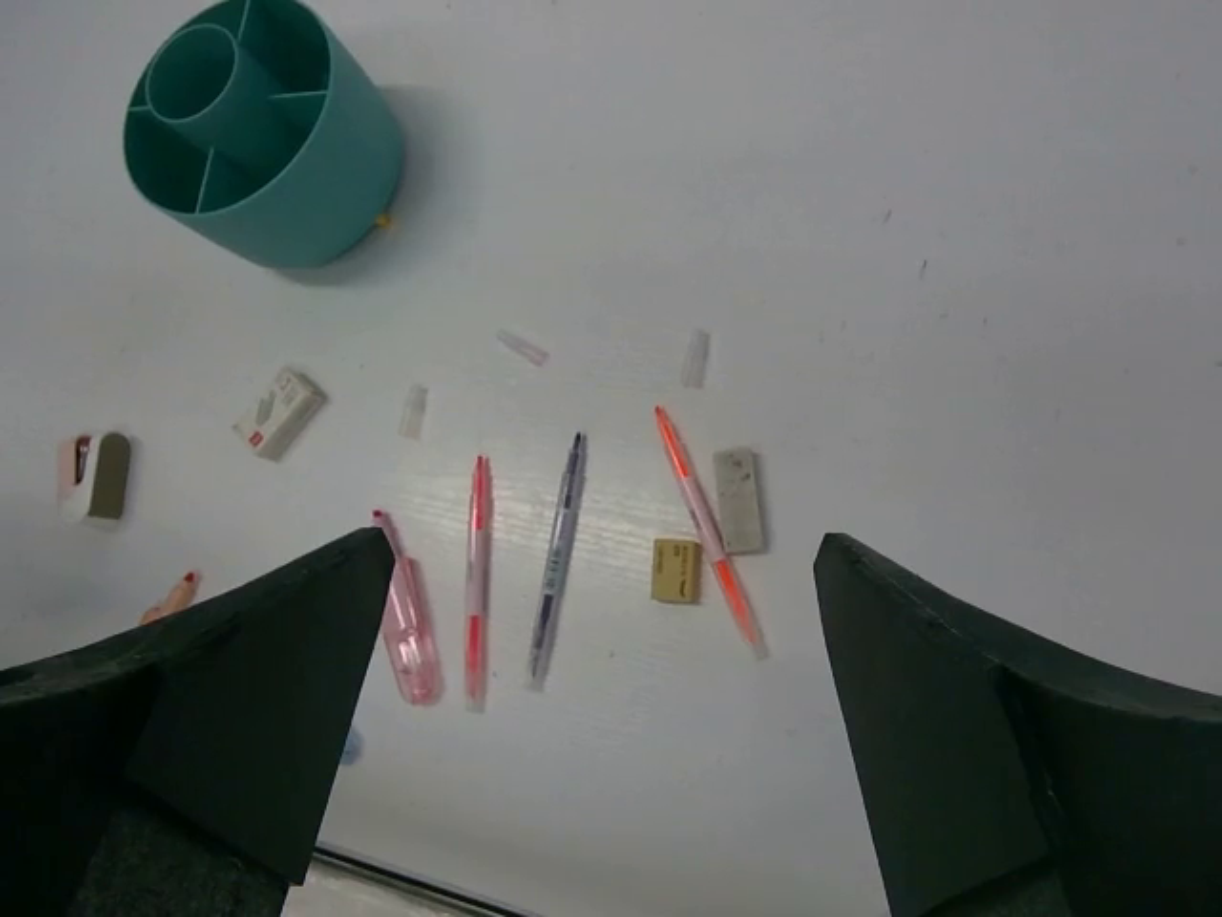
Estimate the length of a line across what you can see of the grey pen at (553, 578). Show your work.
Physical size ~ 14.3 cm
Endpoints: (534, 688), (580, 435)
Size in pixels = sqrt((580 - 534)**2 + (688 - 435)**2) = 257 px
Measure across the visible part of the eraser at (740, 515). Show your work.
Physical size ~ 5.4 cm
Endpoints: (732, 450), (745, 552)
Size in pixels = sqrt((745 - 732)**2 + (552 - 450)**2) = 103 px
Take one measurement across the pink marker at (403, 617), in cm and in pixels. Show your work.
Physical size ~ 11.7 cm
Endpoints: (377, 510), (425, 703)
Size in pixels = sqrt((425 - 377)**2 + (703 - 510)**2) = 199 px
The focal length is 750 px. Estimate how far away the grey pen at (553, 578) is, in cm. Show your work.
Depth = focal length * physical size / size in pixels = 750 * 14.3 / 257 = 41.7 cm
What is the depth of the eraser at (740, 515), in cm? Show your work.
Depth = focal length * physical size / size in pixels = 750 * 5.4 / 103 = 39.3 cm
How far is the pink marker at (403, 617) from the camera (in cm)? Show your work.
Depth = focal length * physical size / size in pixels = 750 * 11.7 / 199 = 44.1 cm
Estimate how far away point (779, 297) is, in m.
0.417
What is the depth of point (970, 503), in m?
0.369
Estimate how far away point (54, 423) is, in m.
0.544
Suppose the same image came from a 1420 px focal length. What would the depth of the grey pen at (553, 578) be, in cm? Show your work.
Depth = focal length * physical size / size in pixels = 1420 * 14.3 / 257 = 79.0 cm
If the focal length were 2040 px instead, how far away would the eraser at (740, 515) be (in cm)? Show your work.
Depth = focal length * physical size / size in pixels = 2040 * 5.4 / 103 = 107.0 cm
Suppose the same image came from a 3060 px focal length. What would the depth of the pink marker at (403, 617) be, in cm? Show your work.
Depth = focal length * physical size / size in pixels = 3060 * 11.7 / 199 = 179.9 cm
